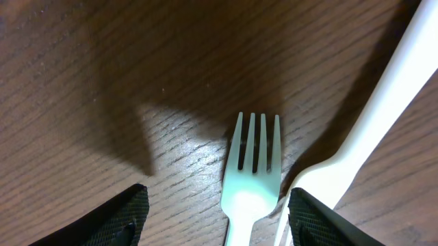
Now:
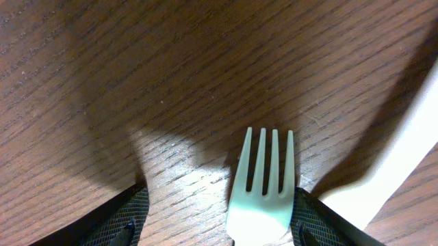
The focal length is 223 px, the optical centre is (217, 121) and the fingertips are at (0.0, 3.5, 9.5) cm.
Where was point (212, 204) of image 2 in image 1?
[208, 185]
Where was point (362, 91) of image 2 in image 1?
[338, 79]
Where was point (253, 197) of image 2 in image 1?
[244, 177]
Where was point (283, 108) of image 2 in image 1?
[270, 95]
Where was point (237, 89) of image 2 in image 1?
[229, 79]
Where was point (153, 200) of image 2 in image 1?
[155, 181]
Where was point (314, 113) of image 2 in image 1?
[297, 99]
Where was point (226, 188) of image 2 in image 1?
[220, 169]
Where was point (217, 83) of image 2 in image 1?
[211, 73]
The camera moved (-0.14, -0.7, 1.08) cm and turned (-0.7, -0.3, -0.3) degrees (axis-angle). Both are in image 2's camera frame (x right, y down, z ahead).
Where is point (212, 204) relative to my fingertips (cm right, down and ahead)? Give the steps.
Same point in image 1: (208, 185)
Lens distortion: small
Corrected for the turn = (208, 185) rotated by (0.7, 0.3, 0.3) degrees = (209, 182)
Disparity in y = 182 - 204 = -22 px
Pixels from centre = 182 - 121 = 61 px
Depth = (focal length * move down - pixels from centre * move ahead) / disparity = (223 * (-0.7) - 61 * 1.08) / (-22) = (-156.1 - 65.88) / (-22) = -221.98 / (-22) = 10.1 cm
Right of the camera = (x - centre x) * depth / focal length = (212 - 217) * 10.1 / 223 = -0.2 cm
Down from the camera = (y - centre y) * depth / focal length = (204 - 121) * 10.1 / 223 = 3.8 cm
From the fingertips = (right, down, depth) - fingertips = (-0.2, 3.8, 10.1) - (0.0, 3.5, 9.5) = (-0.2, 0.3, 0.6) cm
Would the fingertips close on that exact spot? yes
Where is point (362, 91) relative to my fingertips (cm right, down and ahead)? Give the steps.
Same point in image 1: (338, 79)
Lens distortion: small
Corrected for the turn = (338, 79) rotated by (0.7, 0.3, 0.3) degrees = (340, 77)
Disparity in x = 340 - 362 = -22 px
Pixels from centre = 340 - 217 = 123 px
Depth = (focal length * move right - pixels from centre * move ahead) / disparity = (223 * (-0.14) - 123 * 1.08) / (-22) = (-31.22 - 132.84) / (-22) = -164.06 / (-22) = 7.5 cm
Right of the camera = (x - centre x) * depth / focal length = (362 - 217) * 7.5 / 223 = 4.9 cm
Down from the camera = (y - centre y) * depth / focal length = (91 - 121) * 7.5 / 223 = -1.0 cm
From the fingertips = (right, down, depth) - fingertips = (4.9, -1.0, 7.5) - (0.0, 3.5, 9.5) = (4.9, -4.5, -2.0) cm
Would the fingertips close on that exact spot? no
